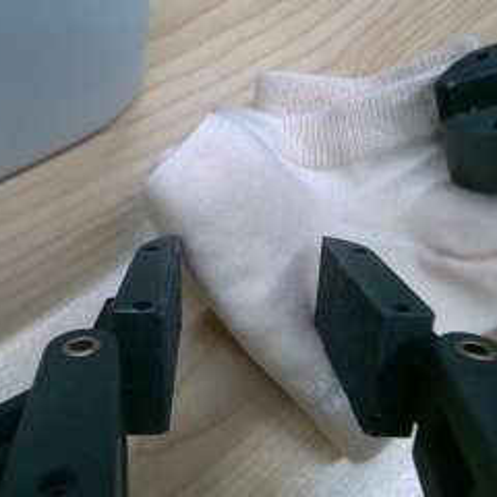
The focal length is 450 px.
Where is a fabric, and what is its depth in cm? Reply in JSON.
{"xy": [311, 166], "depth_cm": 11.5}
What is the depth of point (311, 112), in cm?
11.8
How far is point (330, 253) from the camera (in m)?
0.09
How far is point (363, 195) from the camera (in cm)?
11.1
